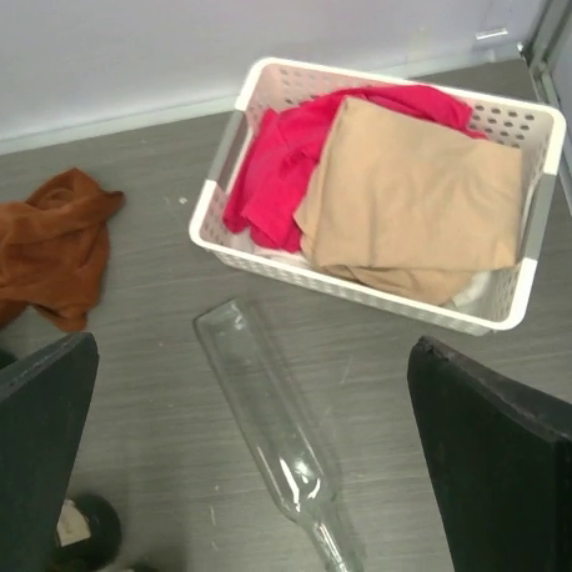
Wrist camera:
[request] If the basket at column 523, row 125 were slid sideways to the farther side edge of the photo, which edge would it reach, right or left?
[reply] left
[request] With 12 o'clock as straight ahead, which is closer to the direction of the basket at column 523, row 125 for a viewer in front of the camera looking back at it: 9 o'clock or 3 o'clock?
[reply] 9 o'clock
